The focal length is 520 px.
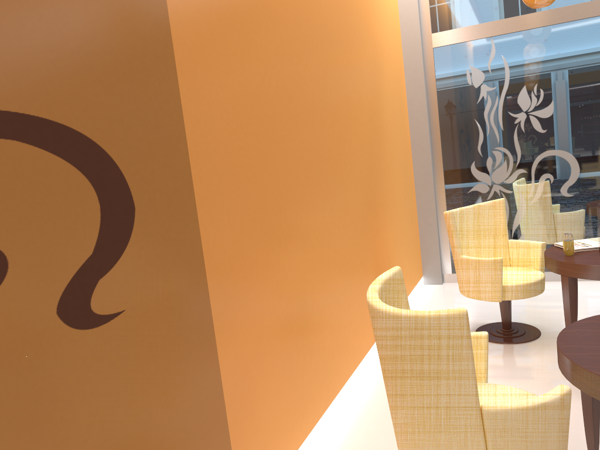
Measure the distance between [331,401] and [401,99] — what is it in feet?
10.8

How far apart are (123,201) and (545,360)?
10.1 feet

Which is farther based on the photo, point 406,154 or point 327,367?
point 406,154

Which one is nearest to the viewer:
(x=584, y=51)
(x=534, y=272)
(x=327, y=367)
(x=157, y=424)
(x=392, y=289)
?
(x=157, y=424)

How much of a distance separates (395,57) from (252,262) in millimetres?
3530

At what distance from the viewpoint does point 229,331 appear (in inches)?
82.1

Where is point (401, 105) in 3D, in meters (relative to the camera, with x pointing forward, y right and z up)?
(5.24, 1.02, 1.21)

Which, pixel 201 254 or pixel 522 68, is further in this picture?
pixel 522 68

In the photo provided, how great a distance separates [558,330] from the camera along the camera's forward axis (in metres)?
3.99

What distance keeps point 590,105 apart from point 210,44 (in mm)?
4219

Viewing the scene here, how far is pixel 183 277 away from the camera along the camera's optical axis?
183cm

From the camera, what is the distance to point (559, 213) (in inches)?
203

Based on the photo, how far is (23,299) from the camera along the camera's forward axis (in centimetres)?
126

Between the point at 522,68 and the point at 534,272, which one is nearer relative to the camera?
the point at 534,272

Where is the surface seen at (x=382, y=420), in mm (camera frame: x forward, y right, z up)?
(2980, 472, -1121)

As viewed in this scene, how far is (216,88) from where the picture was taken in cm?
210

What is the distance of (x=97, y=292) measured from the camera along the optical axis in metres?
1.47

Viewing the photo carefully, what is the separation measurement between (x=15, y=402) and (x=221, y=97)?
1353 mm

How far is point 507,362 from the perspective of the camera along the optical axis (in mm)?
3540

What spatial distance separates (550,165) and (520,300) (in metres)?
1.40

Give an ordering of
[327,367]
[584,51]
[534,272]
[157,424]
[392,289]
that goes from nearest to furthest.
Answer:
[157,424] → [392,289] → [327,367] → [534,272] → [584,51]

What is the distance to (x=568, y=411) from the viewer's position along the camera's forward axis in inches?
68.0

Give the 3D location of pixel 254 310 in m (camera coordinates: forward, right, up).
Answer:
(2.28, -0.20, -0.37)
